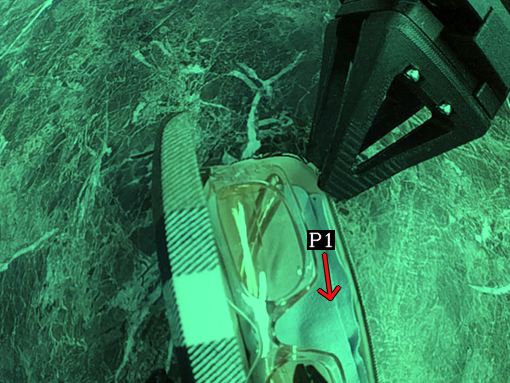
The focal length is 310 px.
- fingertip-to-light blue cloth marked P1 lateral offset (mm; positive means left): -40
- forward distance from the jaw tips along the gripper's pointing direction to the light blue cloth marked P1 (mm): 34
